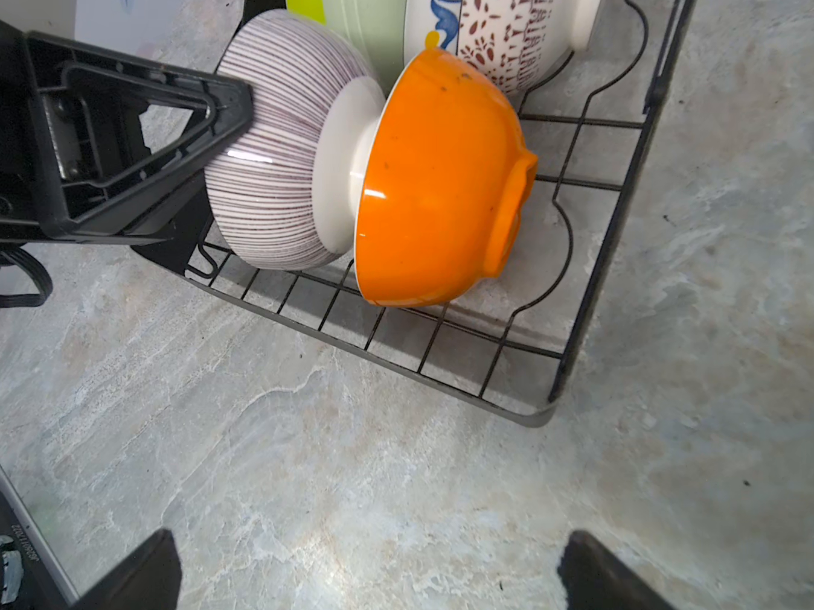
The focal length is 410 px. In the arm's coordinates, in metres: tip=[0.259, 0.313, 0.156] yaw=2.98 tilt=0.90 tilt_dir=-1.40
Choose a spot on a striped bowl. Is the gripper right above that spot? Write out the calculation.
Striped bowl: at (279, 148)
Going straight down, the gripper lands at: (478, 519)
Error right in the image: about -0.046 m
Error up in the image: about 0.132 m
Image right, in the arm's axes = (cos(yaw), sin(yaw)) = (cos(2.98), sin(2.98)) = (-0.987, 0.161)
Image up, in the arm's axes = (-sin(yaw), cos(yaw)) = (-0.161, -0.987)
Move = error right * image right + error up * image up = -0.046 * (-0.987, 0.161) + 0.132 * (-0.161, -0.987) = (0.024, -0.138) m
Target = tip + move = (0.259, 0.313) + (0.024, -0.138) = (0.283, 0.175) m
Length of the move = sqrt(0.024^2 + (-0.138)^2) = 0.140 m
Lined up (within 0.02 m)? 0.140 >= 0.02, so no
